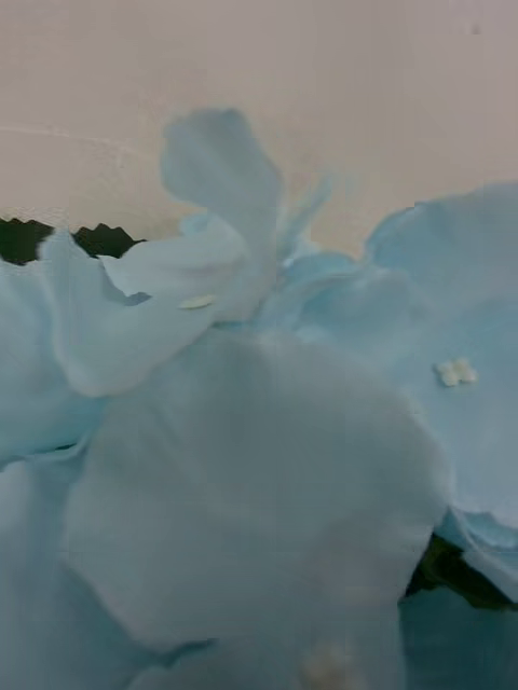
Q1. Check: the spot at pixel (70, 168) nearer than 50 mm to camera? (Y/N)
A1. N

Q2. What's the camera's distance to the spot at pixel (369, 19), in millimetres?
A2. 134 mm

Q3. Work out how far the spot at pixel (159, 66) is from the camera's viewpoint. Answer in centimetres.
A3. 11.6 cm

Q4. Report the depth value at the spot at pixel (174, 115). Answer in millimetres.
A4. 119 mm

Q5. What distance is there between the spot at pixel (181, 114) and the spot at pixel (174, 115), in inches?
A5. 0.1 in

